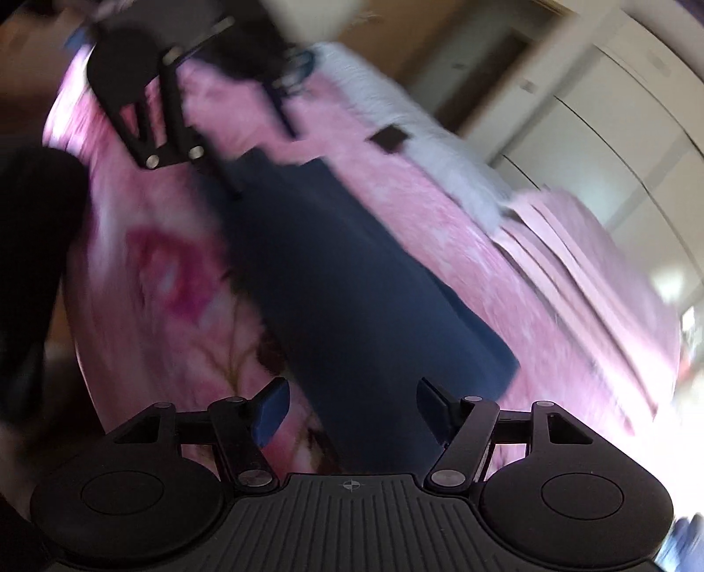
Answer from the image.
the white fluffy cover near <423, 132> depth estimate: 0.84 m
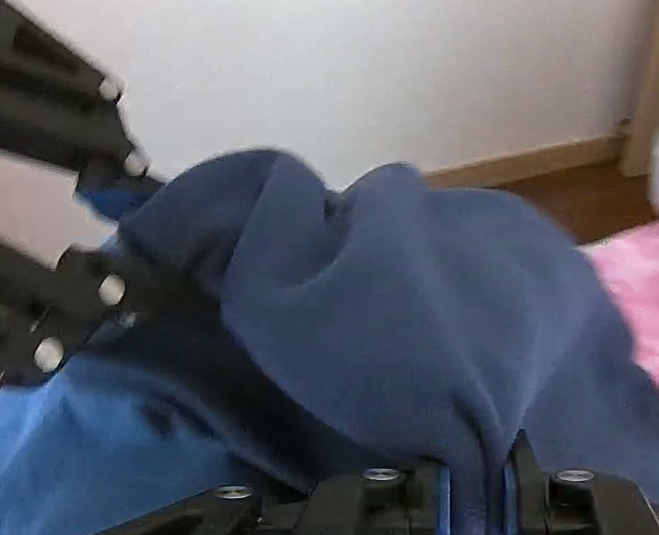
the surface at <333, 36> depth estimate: 1.29 m
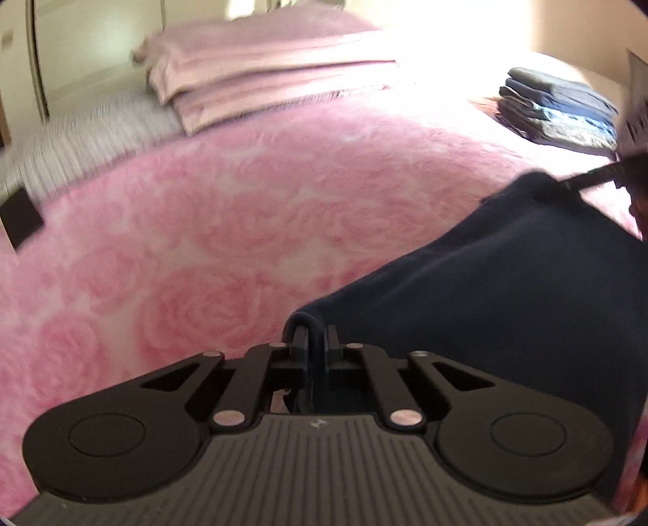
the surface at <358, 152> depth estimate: 0.45 m
